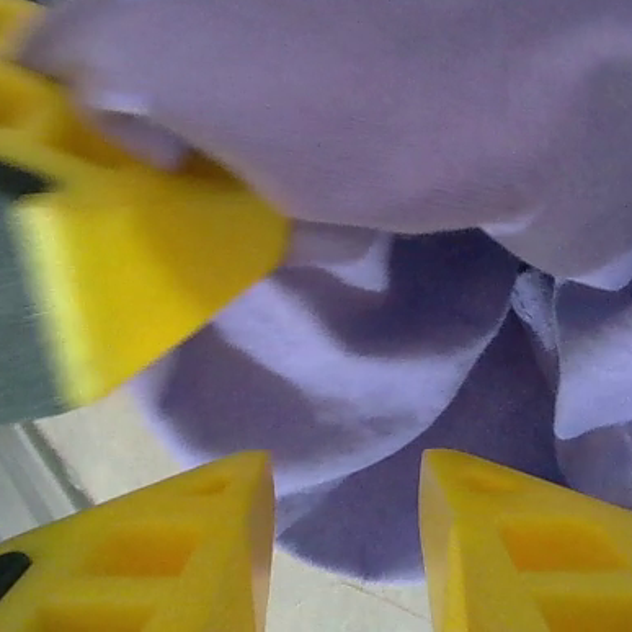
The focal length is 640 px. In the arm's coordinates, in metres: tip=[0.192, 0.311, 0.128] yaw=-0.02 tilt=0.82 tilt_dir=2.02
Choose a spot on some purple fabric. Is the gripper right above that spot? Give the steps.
Purple fabric: at (569, 75)
Spot straight below the gripper: (514, 444)
Error right in the image ≈ 0.037 m
Error up in the image ≈ 0.052 m
Image right, in the arm's axes = (cos(yaw), sin(yaw)) = (cos(-0.02), sin(-0.02)) = (1.000, -0.020)
Image up, in the arm's axes = (-sin(yaw), cos(yaw)) = (0.020, 1.000)
Move = error right × image right + error up × image up = 0.037 × (1.000, -0.020) + 0.052 × (0.020, 1.000) = (0.038, 0.051) m
Goal = tip + move = (0.192, 0.311) + (0.038, 0.051) = (0.230, 0.362) m
Distance to move = √(0.038² + 0.051²) = 0.064 m
Lined up (within 0.02 m)? 0.064 ≥ 0.02, so no
